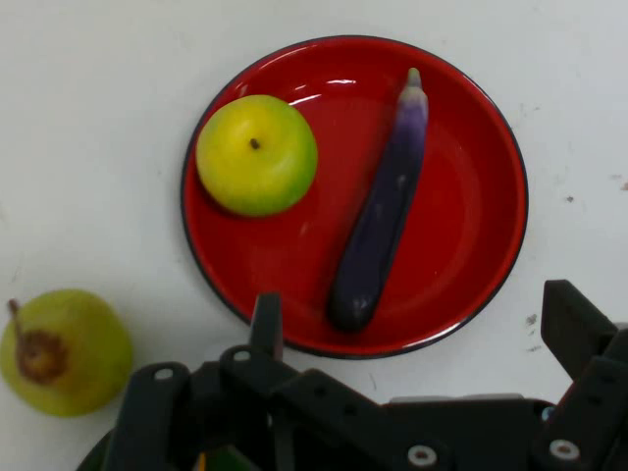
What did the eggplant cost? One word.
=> Unknown
In the actual world, the pear at (63, 348) is how far from the purple eggplant at (383, 211)?
=> Looks like 21.2 centimeters.
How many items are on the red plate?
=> Two items
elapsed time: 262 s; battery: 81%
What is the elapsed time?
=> The elapsed time is 262 s.
What's the depth to the purple eggplant at (383, 211)?
=> It's roughly 40.0 centimeters from the lens.
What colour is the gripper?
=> The gripper is black.
Depth to the red plate at (470, 196), please.
=> I'd say 44.2 centimeters.
